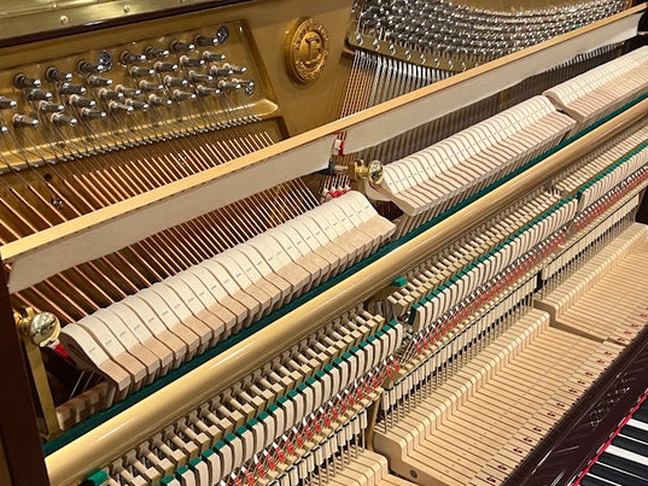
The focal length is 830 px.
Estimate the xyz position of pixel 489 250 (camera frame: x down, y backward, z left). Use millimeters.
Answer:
(17, -1885, -377)

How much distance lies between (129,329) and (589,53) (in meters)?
1.78

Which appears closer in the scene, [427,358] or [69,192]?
[69,192]

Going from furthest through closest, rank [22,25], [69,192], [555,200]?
[555,200] > [69,192] > [22,25]

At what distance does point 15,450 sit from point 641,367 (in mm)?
1543

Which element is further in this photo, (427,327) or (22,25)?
(427,327)

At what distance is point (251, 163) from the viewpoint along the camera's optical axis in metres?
1.21

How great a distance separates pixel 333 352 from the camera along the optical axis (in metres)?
1.45

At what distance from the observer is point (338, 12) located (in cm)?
154

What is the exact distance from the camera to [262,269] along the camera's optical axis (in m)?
1.28

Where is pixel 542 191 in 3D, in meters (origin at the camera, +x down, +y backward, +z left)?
(-0.13, -2.16, -0.57)

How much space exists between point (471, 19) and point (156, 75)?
864 millimetres

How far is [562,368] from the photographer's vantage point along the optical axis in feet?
6.59

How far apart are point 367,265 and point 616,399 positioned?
73 cm

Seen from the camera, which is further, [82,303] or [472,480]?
[472,480]

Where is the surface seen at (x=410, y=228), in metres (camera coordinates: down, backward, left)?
(-0.03, -1.65, -0.17)

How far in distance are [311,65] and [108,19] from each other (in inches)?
19.6

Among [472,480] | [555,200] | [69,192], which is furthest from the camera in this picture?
[555,200]

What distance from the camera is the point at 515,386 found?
1933mm

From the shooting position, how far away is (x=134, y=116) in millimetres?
1241

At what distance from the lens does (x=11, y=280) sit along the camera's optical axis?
94cm

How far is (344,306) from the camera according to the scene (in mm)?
1405

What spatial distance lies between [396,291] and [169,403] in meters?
0.62
